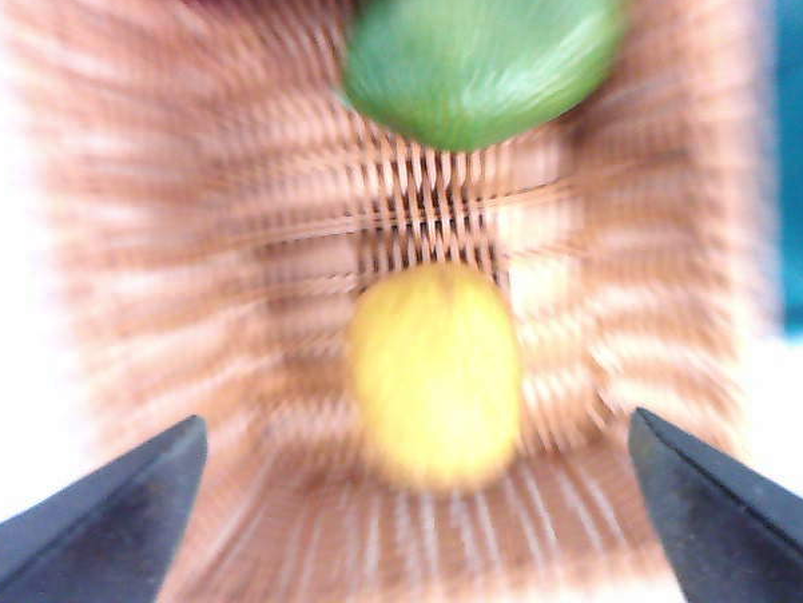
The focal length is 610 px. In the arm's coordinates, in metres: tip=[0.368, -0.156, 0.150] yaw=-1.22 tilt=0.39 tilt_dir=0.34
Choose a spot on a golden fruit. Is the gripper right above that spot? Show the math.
Golden fruit: pixel (437, 377)
Spot straight below the gripper: (423, 385)
Gap right in the image ≈ 0.004 m
Gap up in the image ≈ 0.003 m
Image right, in the arm's axes = (cos(yaw), sin(yaw)) = (cos(-1.22), sin(-1.22)) = (0.344, -0.939)
Image up, in the arm's axes = (-sin(yaw), cos(yaw)) = (0.939, 0.344)
Move = gap right * image right + gap up * image up = 0.004 * (0.344, -0.939) + 0.003 * (0.939, 0.344) = (0.004, -0.003) m
Goal = tip + move = (0.368, -0.156) + (0.004, -0.003) = (0.372, -0.159) m
Length of the move = sqrt(0.004^2 + (-0.003)^2) = 0.005 m
Lined up (within 0.02 m)? 0.005 < 0.02, so yes
